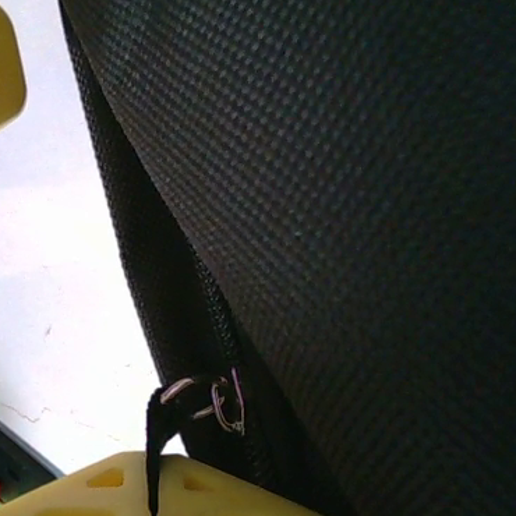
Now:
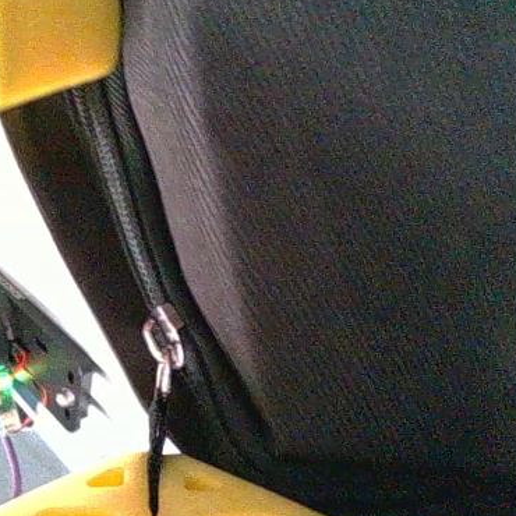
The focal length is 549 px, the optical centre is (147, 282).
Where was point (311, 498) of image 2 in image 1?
on the gripper
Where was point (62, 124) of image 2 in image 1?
moved
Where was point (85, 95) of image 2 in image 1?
moved
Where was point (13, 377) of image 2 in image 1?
out of view
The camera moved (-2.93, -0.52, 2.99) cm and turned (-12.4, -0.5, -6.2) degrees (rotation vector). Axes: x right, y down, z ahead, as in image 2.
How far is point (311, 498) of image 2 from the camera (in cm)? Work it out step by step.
Same point in image 1: it moves with the camera, so can't triangulate
Estimated depth ~ 8.7 cm
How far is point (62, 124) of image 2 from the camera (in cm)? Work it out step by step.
Same point in image 1: it moved, so can't triangulate
Estimated depth ~ 10.4 cm
